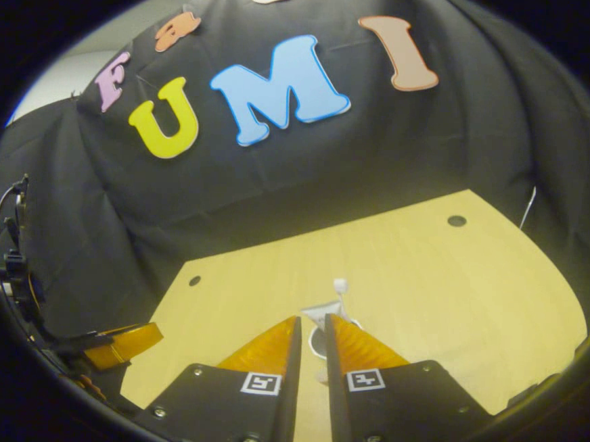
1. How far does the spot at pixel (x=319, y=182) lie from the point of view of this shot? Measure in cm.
66.2
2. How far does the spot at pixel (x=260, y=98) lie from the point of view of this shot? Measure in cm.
52.4
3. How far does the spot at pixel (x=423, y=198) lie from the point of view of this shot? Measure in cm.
63.7
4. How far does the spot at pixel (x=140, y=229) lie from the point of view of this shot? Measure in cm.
87.7
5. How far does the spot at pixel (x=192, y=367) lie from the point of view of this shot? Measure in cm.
6.6
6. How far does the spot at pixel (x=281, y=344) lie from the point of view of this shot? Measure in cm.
10.1
